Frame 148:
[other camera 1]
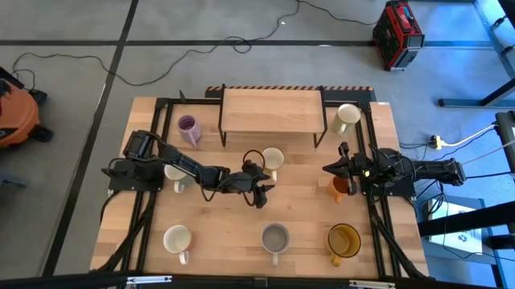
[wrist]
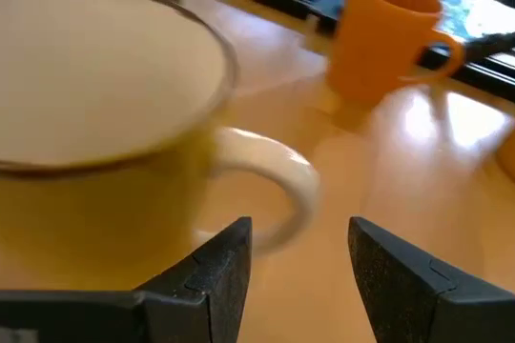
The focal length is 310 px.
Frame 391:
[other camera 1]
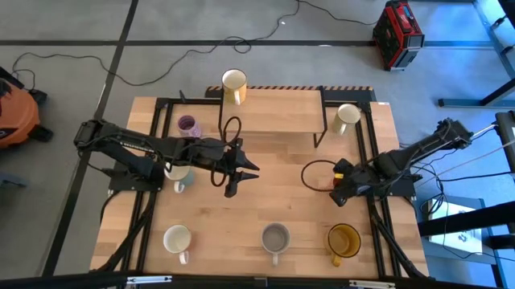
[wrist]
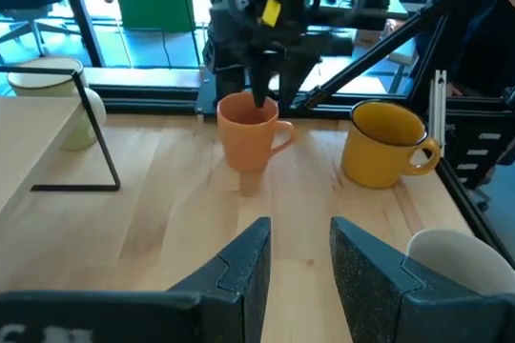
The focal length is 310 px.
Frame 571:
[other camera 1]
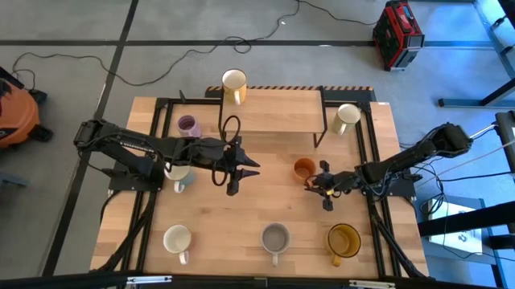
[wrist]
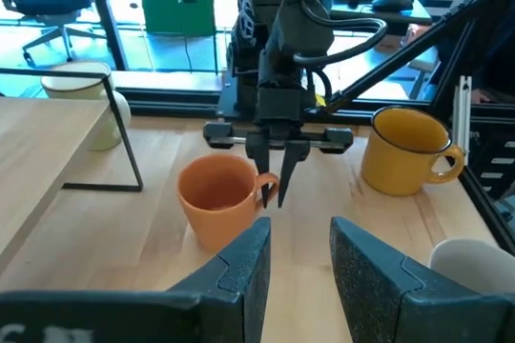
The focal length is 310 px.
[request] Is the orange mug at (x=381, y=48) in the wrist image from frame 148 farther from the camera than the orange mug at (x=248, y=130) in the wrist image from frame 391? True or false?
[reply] false
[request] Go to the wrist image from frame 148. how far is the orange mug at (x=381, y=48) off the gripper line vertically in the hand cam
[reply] up by 6.8 centimetres
